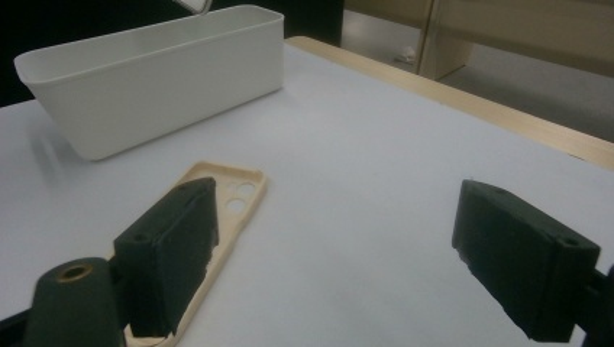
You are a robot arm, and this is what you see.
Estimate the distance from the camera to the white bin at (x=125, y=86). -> 30 centimetres.
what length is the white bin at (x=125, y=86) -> 25 centimetres.
